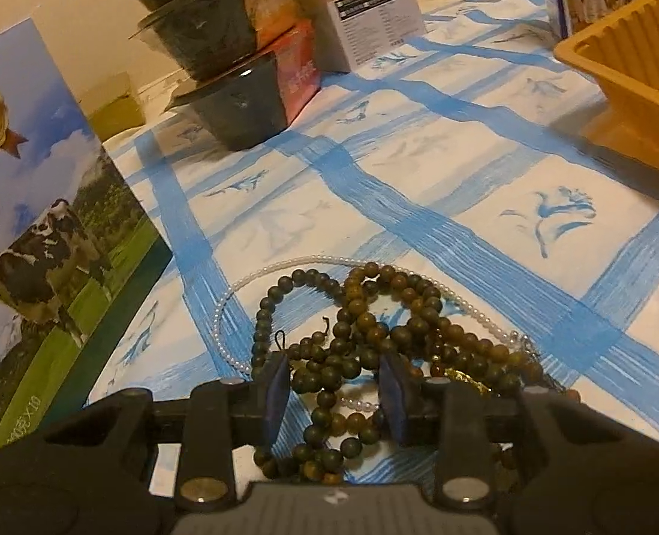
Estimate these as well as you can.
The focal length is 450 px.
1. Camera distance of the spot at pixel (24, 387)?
Approximately 7.6 inches.
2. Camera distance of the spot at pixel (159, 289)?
Approximately 11.2 inches.
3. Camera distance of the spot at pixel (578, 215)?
Approximately 8.0 inches.
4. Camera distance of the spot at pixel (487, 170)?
Approximately 10.1 inches.
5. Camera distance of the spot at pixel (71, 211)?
Approximately 9.1 inches.
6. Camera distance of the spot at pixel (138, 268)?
Approximately 11.0 inches.
